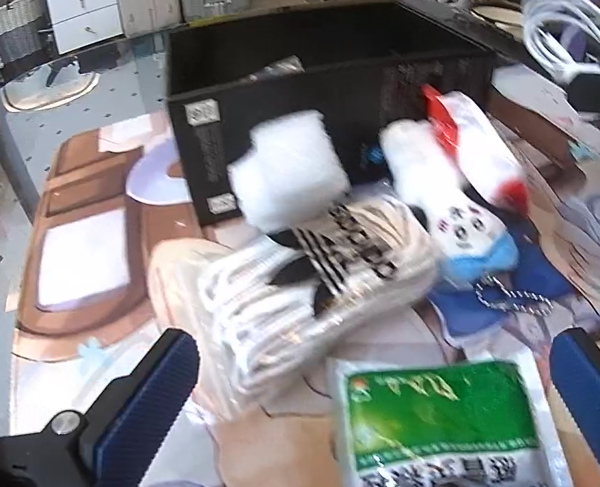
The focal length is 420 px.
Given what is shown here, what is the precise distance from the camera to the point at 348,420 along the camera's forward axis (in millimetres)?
137

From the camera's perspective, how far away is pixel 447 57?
19.2 cm

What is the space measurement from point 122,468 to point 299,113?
0.16 m

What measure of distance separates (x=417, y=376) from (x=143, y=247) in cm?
15.1

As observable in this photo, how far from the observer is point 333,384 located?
0.502 ft

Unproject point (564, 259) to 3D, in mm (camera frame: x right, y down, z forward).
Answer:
(132, 11, 182)

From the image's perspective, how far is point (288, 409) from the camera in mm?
148

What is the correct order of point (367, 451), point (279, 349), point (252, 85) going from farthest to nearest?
point (252, 85) > point (279, 349) > point (367, 451)

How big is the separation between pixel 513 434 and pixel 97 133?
34.2 cm

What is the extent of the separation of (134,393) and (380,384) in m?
0.09

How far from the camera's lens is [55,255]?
21.4 centimetres

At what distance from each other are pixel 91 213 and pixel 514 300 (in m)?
0.24

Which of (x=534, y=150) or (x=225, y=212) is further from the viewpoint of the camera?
(x=534, y=150)

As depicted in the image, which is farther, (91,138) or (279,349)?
(91,138)

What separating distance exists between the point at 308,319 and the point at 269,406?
3.7 centimetres

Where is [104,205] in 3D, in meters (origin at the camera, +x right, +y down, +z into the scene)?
(-0.123, -0.021, 0.242)

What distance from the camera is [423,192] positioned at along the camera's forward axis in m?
0.19

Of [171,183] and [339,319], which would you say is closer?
[339,319]

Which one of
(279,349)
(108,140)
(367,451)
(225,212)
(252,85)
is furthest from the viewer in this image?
(108,140)

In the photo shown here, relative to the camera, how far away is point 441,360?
155mm

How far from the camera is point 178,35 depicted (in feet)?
0.79

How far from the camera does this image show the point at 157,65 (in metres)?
1.59

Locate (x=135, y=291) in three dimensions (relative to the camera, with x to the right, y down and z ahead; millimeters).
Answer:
(-81, 24, 193)
